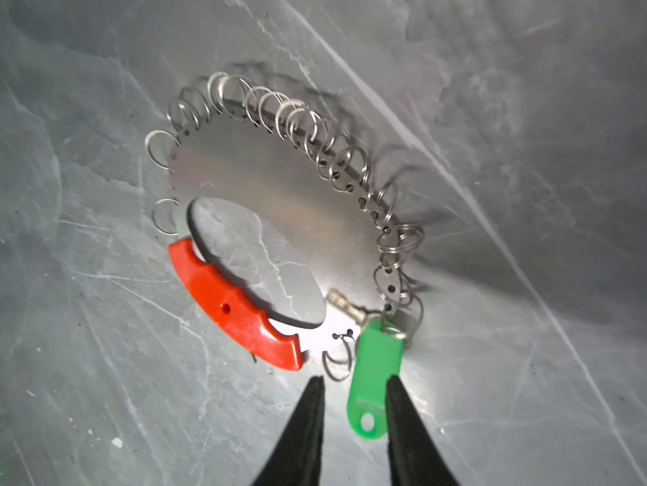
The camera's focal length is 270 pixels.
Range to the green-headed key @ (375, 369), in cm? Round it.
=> Around 13 cm.
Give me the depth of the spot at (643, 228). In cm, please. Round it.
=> Around 10 cm.
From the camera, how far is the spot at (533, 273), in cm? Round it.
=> Around 11 cm.
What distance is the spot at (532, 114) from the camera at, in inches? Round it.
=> Around 4 in.
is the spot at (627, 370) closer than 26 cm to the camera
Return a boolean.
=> True
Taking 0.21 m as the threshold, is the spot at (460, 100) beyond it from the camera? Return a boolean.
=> False
